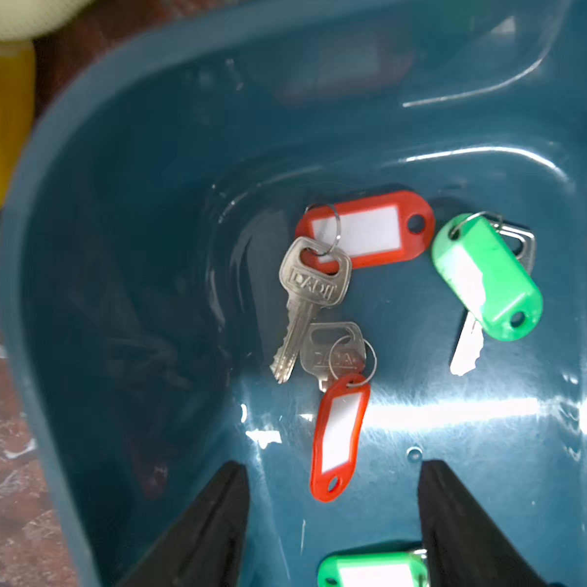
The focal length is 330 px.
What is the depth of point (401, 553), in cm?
13.9
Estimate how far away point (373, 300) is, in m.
0.120
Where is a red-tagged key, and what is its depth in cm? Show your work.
Position in the image: (339, 422)
Edge pixels: (323, 501), (349, 374)
Apparent size = √((349 - 323)² + (501 - 374)²) = 130 px
Actual size ≈ 4.8 cm
Depth = focal length · actual size / apparent size = 330 · 4.8 / 130 = 12.2 cm
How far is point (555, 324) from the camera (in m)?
0.116
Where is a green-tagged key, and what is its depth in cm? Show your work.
Position in the image: (482, 272)
Edge pixels: (457, 216), (538, 322)
Apparent size = √((538 - 457)² + (322 - 216)²) = 133 px
Actual size ≈ 4.5 cm
Depth = focal length · actual size / apparent size = 330 · 4.5 / 133 = 11.2 cm
